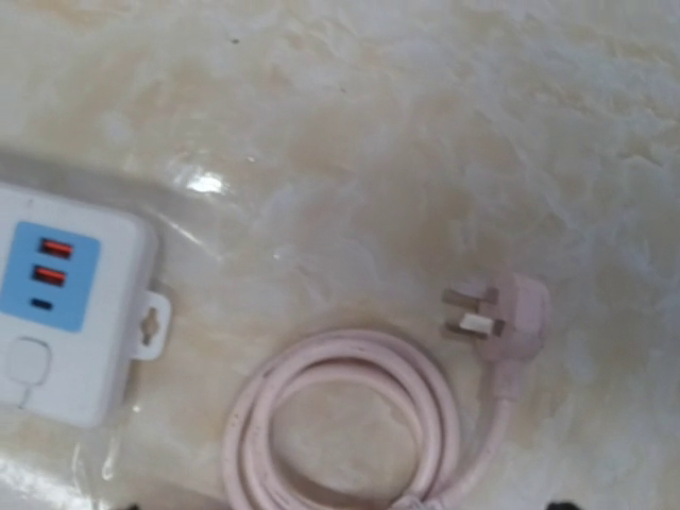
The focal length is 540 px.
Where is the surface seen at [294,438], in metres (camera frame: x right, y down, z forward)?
(-0.016, 0.075, 0.215)

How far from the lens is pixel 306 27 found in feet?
0.757

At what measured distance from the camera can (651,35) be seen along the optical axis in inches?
10.18

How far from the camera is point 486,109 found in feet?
0.785

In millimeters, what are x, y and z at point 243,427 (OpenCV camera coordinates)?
(-37, 69, 211)

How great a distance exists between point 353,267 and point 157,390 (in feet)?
0.310

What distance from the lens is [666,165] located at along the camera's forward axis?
252 millimetres

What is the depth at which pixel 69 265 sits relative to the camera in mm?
179

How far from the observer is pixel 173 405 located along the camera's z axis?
0.209 metres

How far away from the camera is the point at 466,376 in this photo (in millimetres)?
227

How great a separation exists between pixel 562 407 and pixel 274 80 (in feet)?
0.640

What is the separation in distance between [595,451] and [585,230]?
0.344 feet

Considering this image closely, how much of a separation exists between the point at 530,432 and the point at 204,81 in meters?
0.211

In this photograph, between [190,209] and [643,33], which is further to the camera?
[643,33]

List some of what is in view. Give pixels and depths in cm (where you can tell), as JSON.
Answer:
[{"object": "pink three-pin plug", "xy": [508, 317], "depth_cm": 20.2}, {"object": "coiled pink cord", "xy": [351, 420]}]

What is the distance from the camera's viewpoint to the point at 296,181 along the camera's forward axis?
0.224 m

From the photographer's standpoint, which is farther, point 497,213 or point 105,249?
point 497,213

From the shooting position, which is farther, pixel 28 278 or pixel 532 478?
pixel 532 478
